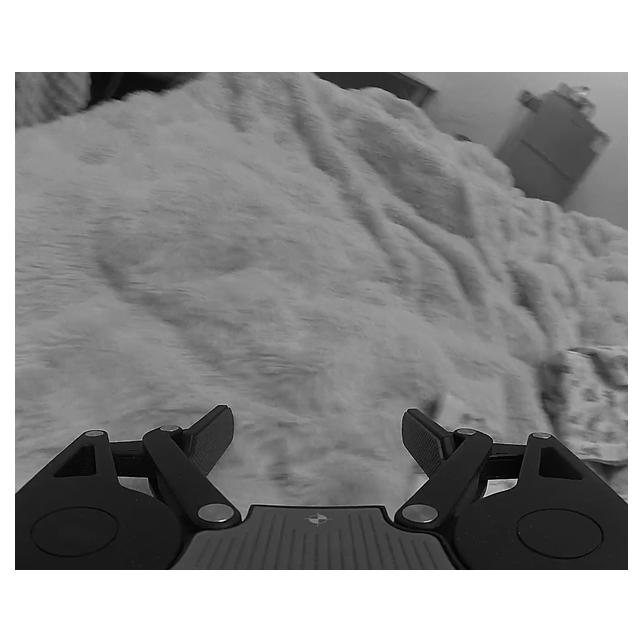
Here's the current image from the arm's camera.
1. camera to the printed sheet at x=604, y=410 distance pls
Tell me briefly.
Estimated at 0.237 m.
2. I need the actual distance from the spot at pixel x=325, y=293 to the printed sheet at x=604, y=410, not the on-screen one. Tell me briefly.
Roughly 0.289 m in a straight line.
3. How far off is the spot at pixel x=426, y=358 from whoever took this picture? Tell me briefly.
Somewhere near 0.242 m.
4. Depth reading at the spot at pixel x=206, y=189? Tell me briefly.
About 0.268 m from the camera.
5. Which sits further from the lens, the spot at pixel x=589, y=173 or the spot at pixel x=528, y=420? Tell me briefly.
The spot at pixel x=589, y=173 sits farther back.
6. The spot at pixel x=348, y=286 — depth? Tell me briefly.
Roughly 0.272 m from the viewpoint.
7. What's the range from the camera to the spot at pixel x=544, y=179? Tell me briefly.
1.328 m from the camera.
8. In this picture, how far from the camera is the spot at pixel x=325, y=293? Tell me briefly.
The spot at pixel x=325, y=293 sits about 0.253 m away.
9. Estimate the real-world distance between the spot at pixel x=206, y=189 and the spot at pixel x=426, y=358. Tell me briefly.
Straight line: 0.226 m.
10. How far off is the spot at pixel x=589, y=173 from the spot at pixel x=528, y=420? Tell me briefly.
They're about 2.098 m apart.
